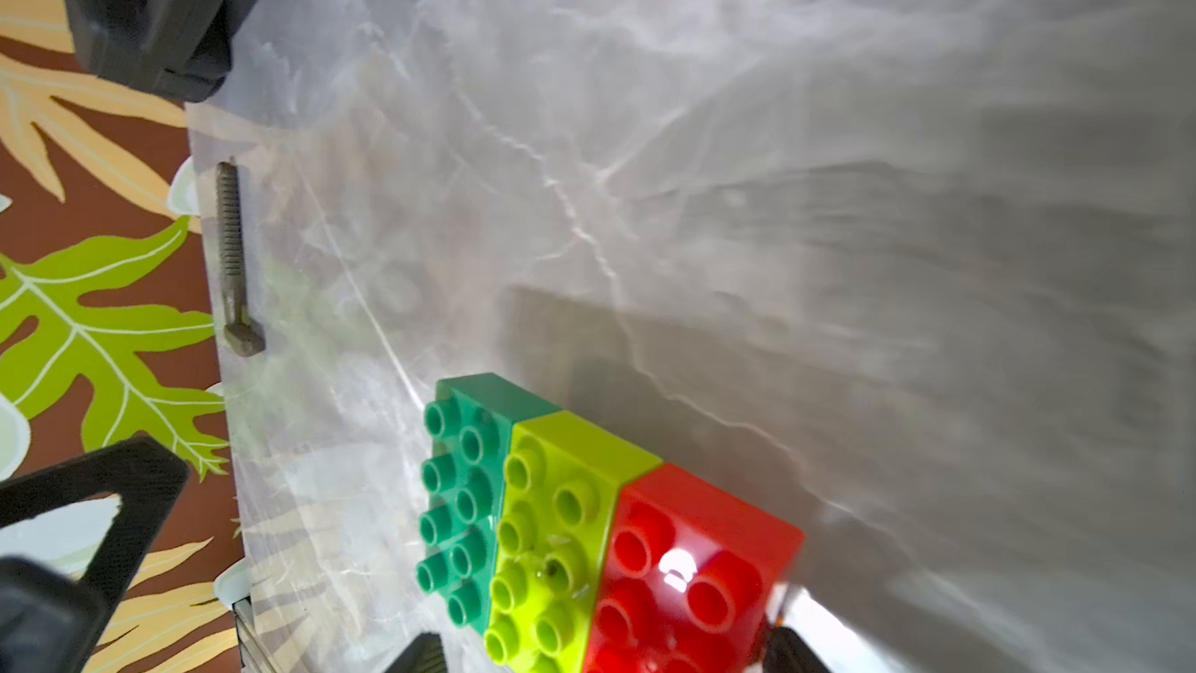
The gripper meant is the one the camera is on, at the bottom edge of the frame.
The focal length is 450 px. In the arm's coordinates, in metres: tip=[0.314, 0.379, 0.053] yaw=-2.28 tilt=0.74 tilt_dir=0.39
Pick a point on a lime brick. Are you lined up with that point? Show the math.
Lime brick: at (570, 465)
Spot straight below the gripper: (606, 648)
Error right in the image ≈ -0.011 m
Error up in the image ≈ 0.036 m
Image right, in the arm's axes = (cos(yaw), sin(yaw)) = (cos(-2.28), sin(-2.28)) = (-0.651, -0.759)
Image up, in the arm's axes = (-sin(yaw), cos(yaw)) = (0.759, -0.651)
Move = error right × image right + error up × image up = -0.011 × (-0.651, -0.759) + 0.036 × (0.759, -0.651) = (0.034, -0.015) m
New position = tip + move = (0.314, 0.379) + (0.034, -0.015) = (0.348, 0.364) m
Distance to move = √(0.034² + (-0.015)²) = 0.037 m
Lined up (within 0.02 m)? 0.037 ≥ 0.02, so no
